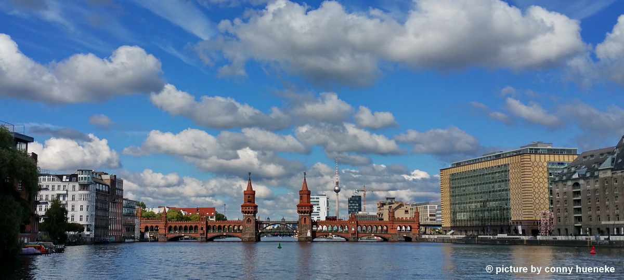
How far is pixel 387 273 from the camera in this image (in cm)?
7950

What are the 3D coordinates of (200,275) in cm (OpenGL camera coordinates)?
(-1341, -1626, -7725)

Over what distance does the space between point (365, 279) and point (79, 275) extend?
32.4 metres

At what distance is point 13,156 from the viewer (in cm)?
7881

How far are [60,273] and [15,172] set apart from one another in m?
14.5

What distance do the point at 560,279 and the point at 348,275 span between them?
24196mm

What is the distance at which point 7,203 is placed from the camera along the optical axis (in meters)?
76.9

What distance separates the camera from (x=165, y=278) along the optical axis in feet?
240

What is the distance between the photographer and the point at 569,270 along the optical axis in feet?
252

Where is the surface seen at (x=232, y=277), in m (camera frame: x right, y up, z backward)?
(-9.30, -16.00, -74.88)

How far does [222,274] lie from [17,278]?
76.8 ft

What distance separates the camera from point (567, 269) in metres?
78.3

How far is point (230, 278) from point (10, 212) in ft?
92.2

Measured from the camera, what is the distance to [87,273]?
75.9 m

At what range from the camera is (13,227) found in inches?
3051

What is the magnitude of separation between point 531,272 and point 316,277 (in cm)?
2517

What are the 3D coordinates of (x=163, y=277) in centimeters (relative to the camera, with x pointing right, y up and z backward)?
(-1707, -1579, -7362)

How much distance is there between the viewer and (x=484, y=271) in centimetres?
7838
